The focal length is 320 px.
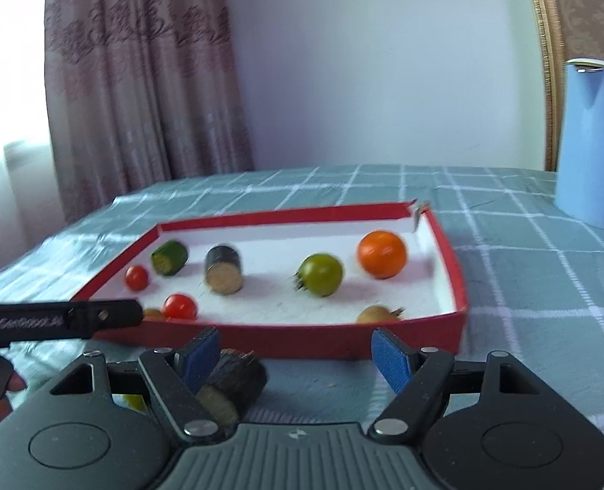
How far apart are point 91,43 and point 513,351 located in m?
1.252

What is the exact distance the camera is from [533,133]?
0.797m

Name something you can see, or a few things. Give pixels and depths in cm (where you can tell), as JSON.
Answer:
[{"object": "dark brown chunk", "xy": [235, 384]}, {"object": "light blue jug", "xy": [598, 140]}, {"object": "green tomato", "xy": [321, 273], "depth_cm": 24.6}]

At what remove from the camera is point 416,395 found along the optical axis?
6.7 cm

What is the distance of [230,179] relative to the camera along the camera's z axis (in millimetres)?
710

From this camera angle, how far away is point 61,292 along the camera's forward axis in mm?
316

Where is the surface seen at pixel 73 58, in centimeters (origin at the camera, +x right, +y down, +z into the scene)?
(-76.5, -64.2, 74.9)

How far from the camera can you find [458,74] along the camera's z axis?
864mm

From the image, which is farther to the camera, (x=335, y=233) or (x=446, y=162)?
(x=446, y=162)

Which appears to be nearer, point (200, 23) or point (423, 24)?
point (423, 24)

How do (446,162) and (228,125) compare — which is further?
(228,125)

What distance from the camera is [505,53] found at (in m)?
0.738

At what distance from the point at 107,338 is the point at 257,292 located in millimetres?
137

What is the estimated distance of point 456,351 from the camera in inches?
6.94

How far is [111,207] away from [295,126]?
85.2 cm

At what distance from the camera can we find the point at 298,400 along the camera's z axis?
6.60 inches

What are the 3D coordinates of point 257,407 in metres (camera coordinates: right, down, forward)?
(-0.025, 0.092, 0.167)

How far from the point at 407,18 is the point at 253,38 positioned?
2.155 ft
